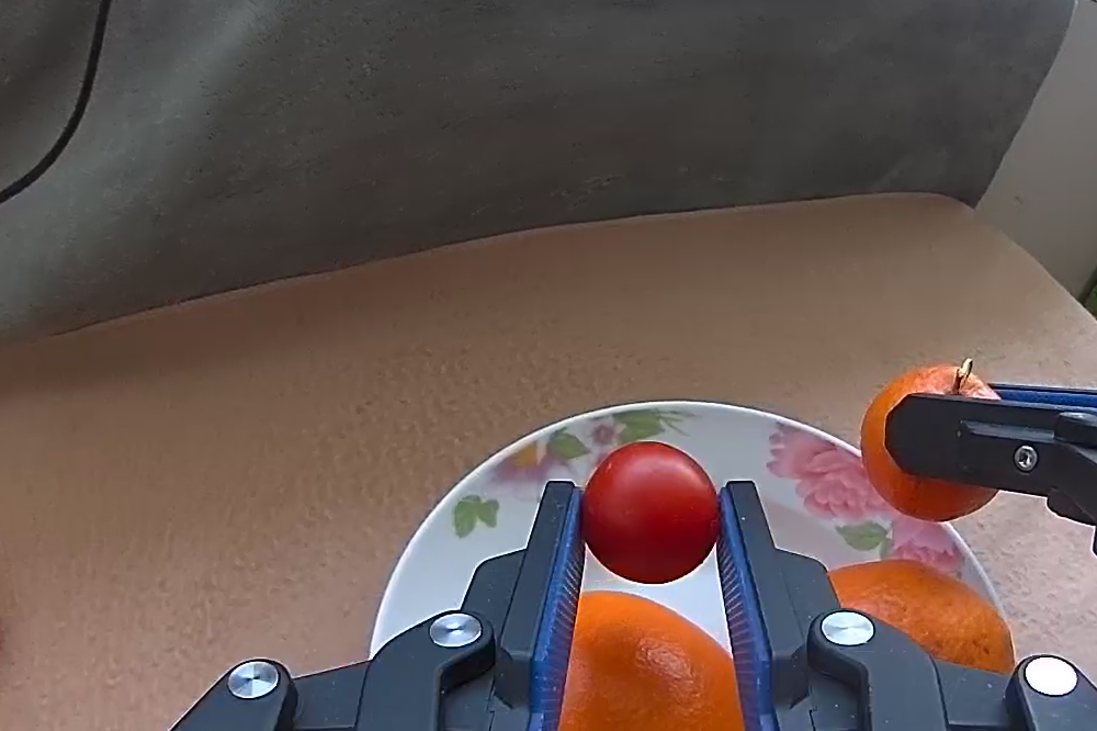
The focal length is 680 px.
<question>Judging by the image, how wide do you think the tomato at column 651, row 513 is?</question>
<answer>24 mm</answer>
<question>Distance, the tomato at column 651, row 513 to the plate at column 445, row 565?
1: 50 mm
2: 29 mm
3: 149 mm
4: 86 mm</question>
<answer>4</answer>
<question>What's the camera depth reading for the plate at column 445, row 565?
1: 98 mm
2: 169 mm</question>
<answer>2</answer>
